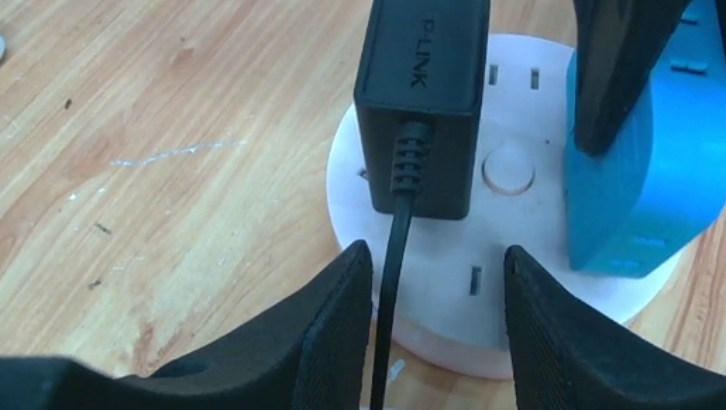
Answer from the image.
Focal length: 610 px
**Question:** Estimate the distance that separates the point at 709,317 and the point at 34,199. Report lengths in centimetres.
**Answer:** It's about 21 cm.

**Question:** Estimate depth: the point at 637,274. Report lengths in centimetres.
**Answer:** Maybe 13 cm.

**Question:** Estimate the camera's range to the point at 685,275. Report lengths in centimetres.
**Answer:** Depth: 17 cm.

